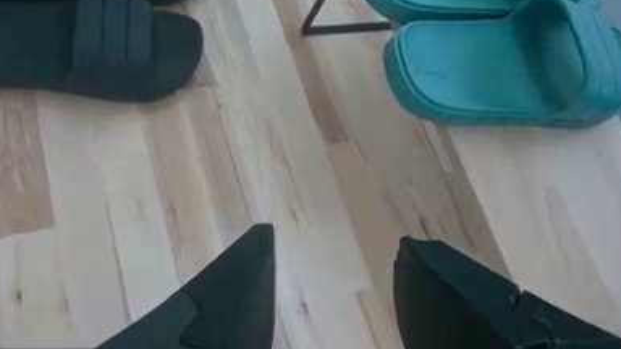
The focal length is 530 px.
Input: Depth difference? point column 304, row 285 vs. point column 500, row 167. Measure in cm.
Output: Roughly 6.4 centimeters
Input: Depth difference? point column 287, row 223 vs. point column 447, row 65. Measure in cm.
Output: Roughly 9.5 centimeters
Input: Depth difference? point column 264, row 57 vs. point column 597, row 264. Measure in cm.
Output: Roughly 14.9 centimeters
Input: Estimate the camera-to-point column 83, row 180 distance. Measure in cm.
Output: Roughly 44.9 centimeters
